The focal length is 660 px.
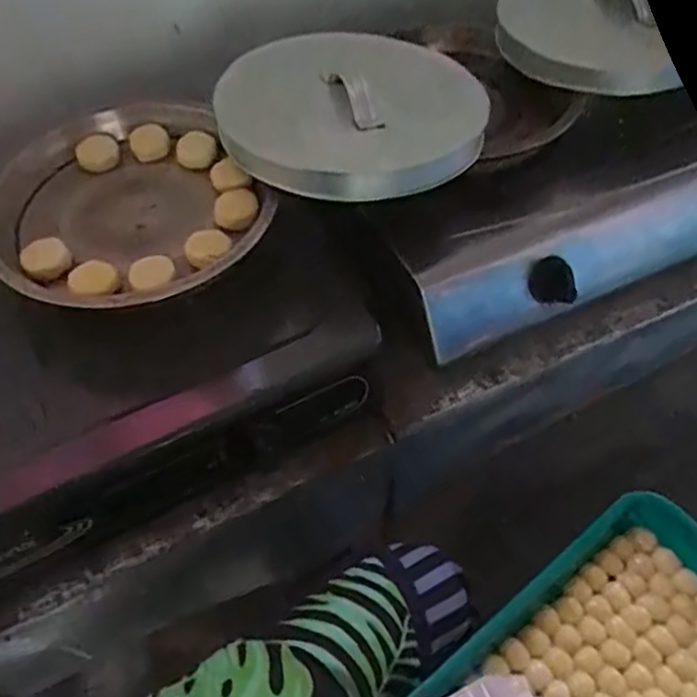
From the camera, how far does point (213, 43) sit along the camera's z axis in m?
0.707

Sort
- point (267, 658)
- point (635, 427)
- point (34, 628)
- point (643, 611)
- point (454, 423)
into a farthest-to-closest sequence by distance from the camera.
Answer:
point (635, 427) → point (454, 423) → point (34, 628) → point (643, 611) → point (267, 658)

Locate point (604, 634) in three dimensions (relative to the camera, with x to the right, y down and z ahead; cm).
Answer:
(19.7, 21.9, 50.5)

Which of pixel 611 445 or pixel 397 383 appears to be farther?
pixel 611 445

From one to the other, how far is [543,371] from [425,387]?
0.483 ft

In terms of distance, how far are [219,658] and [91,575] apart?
16.4 cm

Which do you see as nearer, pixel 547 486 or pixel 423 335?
pixel 423 335

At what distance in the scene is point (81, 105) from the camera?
0.632 meters

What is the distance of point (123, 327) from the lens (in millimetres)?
628

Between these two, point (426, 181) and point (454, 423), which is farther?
point (454, 423)

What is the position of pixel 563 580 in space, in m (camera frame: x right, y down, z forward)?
(0.171, 0.184, 0.523)

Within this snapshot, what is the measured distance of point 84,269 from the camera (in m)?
0.537

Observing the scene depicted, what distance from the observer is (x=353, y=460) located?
643mm

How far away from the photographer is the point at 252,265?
0.593 metres

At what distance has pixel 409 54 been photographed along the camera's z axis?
634mm

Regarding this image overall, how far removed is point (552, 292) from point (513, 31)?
0.269 m

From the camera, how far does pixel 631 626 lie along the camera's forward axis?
0.508m

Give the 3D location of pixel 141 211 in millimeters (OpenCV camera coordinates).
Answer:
(-203, -135, 646)

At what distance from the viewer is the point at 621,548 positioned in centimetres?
54.3

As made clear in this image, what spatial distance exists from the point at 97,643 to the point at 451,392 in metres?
0.417

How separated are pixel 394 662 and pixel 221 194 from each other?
0.405 meters

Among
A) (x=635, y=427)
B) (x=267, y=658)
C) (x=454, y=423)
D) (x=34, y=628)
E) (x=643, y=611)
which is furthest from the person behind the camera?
(x=635, y=427)

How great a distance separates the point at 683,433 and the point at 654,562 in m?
0.627
